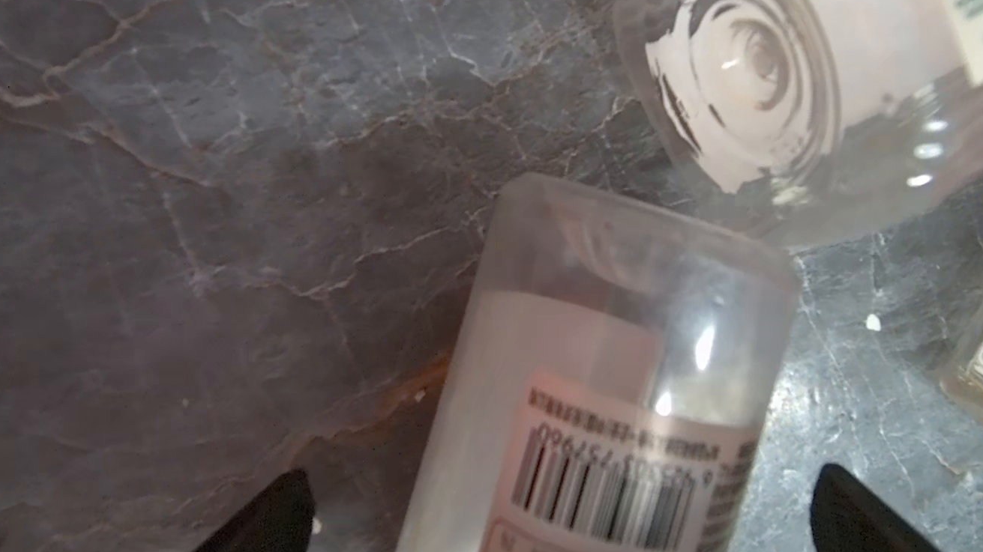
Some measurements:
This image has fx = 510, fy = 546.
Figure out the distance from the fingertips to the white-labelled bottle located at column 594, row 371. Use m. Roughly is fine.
0.04 m
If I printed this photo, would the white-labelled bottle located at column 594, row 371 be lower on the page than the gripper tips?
no
